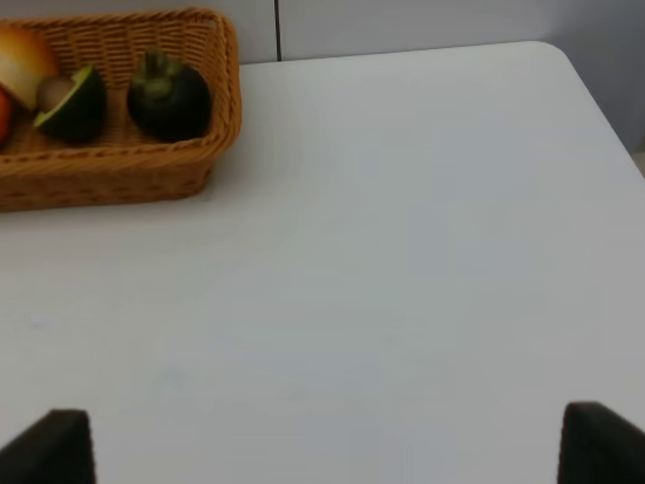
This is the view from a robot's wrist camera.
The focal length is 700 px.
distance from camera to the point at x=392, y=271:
49.2 centimetres
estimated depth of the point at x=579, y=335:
45.2 centimetres
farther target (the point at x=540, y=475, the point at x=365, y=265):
The point at x=365, y=265
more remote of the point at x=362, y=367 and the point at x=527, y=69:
The point at x=527, y=69
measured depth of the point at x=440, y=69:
66.5 centimetres
